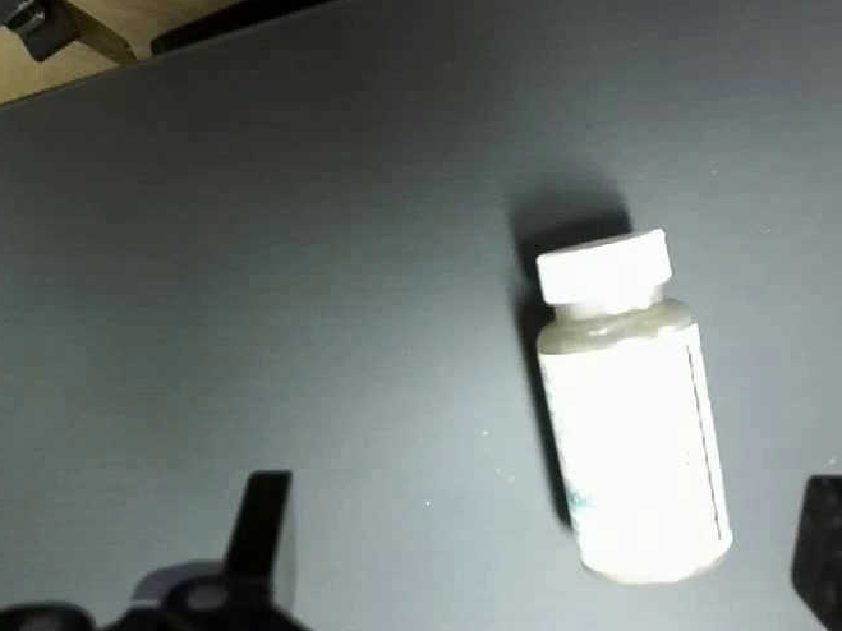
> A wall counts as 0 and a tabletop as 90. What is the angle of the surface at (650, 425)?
89°.
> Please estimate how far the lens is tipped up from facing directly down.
6°.
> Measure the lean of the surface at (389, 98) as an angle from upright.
90°.
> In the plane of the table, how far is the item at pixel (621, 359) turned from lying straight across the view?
77°.
